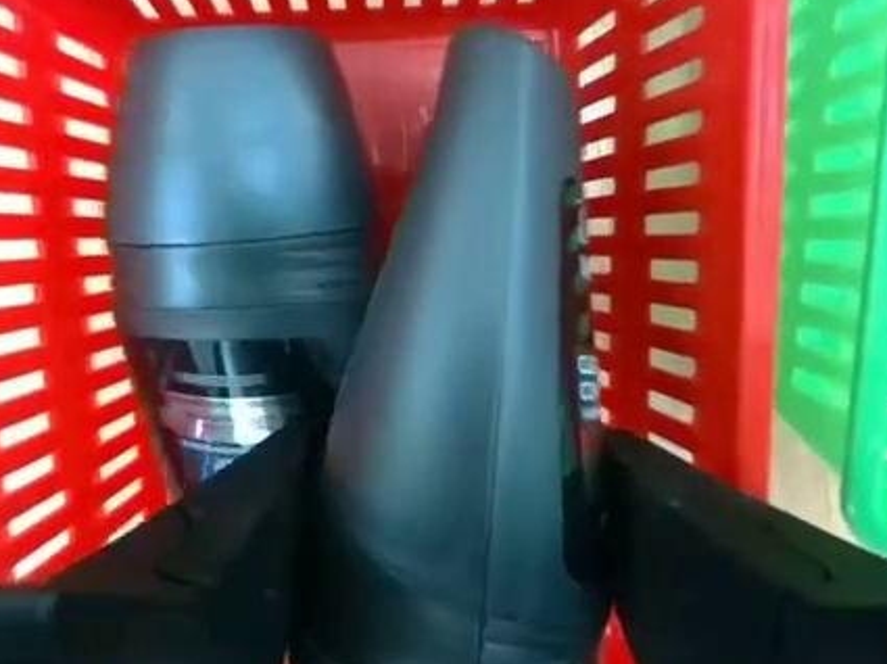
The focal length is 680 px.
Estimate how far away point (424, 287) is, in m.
0.082
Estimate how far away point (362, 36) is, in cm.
13.4
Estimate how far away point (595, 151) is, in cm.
12.9
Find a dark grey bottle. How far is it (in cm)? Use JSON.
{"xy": [243, 211], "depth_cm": 9.4}
